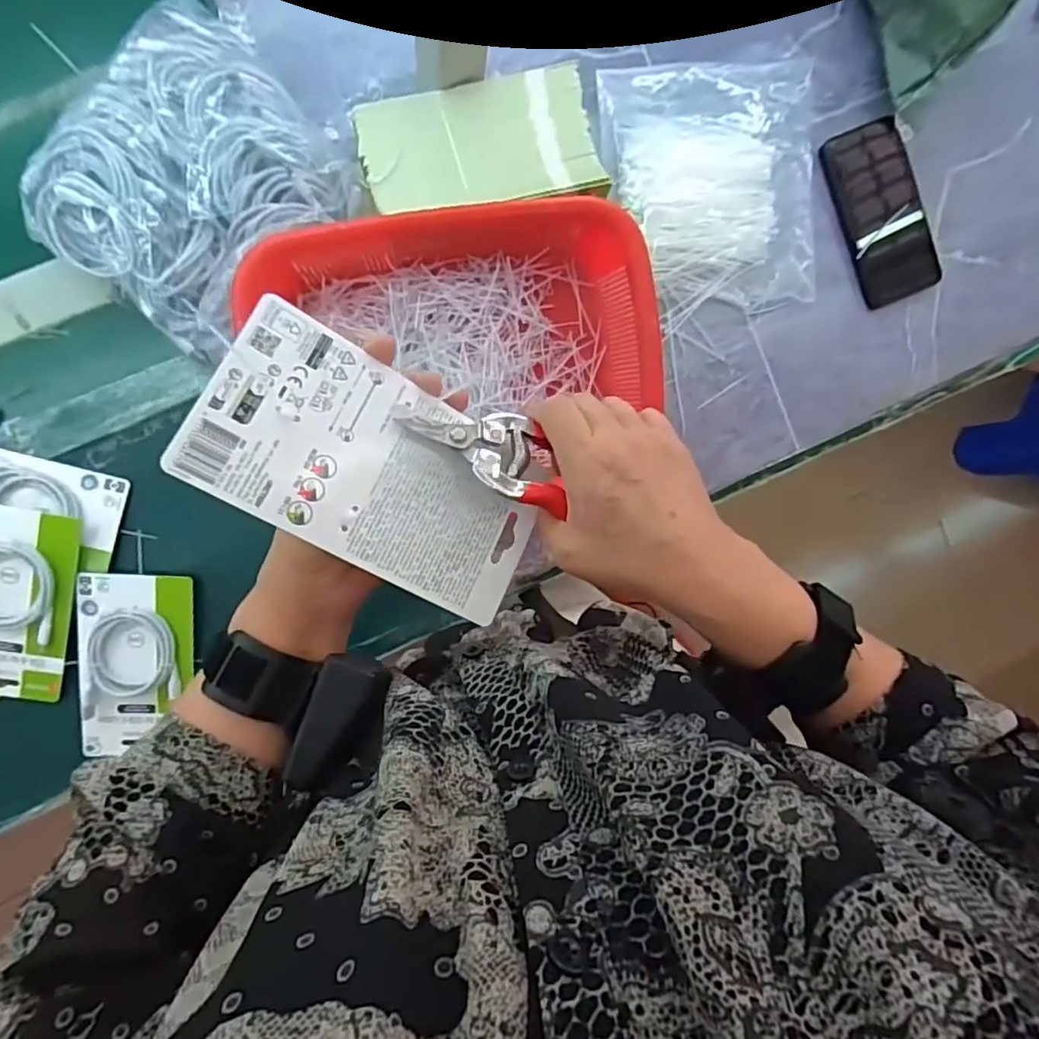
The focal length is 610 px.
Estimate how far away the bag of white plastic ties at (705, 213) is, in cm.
58.6
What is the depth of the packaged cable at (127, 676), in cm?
57.1
